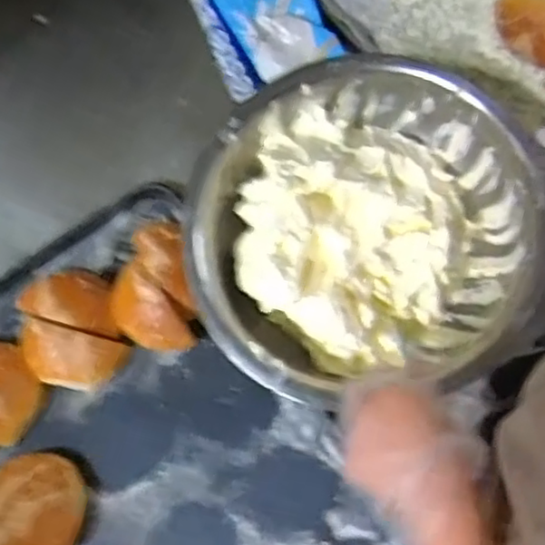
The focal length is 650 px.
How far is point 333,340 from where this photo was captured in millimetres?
678

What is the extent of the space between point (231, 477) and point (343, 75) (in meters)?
0.464

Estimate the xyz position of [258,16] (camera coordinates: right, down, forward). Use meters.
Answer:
(-0.015, -0.322, 0.824)

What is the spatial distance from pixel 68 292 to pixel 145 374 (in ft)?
0.421

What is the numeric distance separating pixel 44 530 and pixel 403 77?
0.615 m

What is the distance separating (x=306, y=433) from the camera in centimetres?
73.7

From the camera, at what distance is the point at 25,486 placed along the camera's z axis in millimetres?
722

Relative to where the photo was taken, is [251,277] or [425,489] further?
[251,277]

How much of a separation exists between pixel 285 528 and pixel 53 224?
46.8 cm

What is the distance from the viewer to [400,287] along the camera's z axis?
71.9 cm

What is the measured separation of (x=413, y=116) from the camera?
2.461 ft

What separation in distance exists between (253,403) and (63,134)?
456 millimetres

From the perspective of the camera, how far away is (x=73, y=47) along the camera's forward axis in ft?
3.086

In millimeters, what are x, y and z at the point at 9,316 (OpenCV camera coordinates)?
(-314, 53, 833)

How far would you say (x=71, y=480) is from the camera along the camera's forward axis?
74.9cm

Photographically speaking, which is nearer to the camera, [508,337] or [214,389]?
[508,337]

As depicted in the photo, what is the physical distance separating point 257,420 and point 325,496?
11.3cm

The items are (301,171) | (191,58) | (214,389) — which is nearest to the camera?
(301,171)

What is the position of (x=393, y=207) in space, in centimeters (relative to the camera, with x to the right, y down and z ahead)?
(13.3, -7.1, 70.2)

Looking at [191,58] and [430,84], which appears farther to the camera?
[191,58]

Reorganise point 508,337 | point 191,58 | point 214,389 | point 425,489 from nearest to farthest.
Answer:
1. point 425,489
2. point 508,337
3. point 214,389
4. point 191,58

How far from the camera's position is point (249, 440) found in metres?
0.750

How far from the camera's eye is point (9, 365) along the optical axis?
78.1cm
